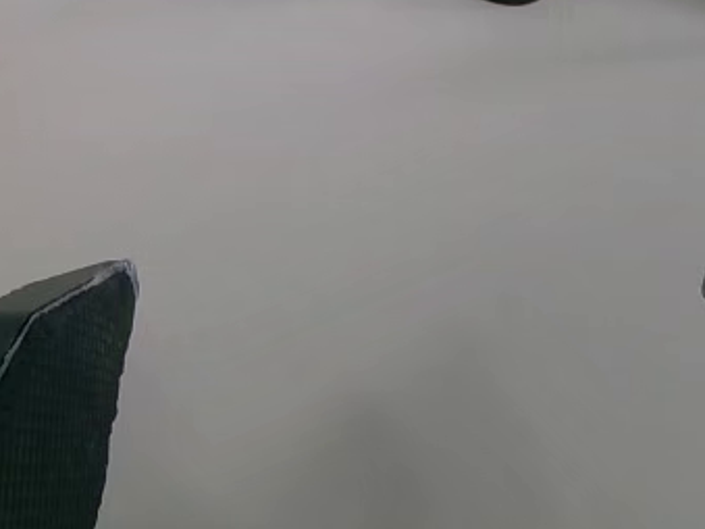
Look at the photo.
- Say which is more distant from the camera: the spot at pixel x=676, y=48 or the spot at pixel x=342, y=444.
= spot at pixel x=676, y=48
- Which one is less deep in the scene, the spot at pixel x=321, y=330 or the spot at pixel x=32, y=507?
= spot at pixel x=32, y=507
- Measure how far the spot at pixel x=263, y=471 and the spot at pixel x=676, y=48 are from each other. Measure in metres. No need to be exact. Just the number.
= 0.16
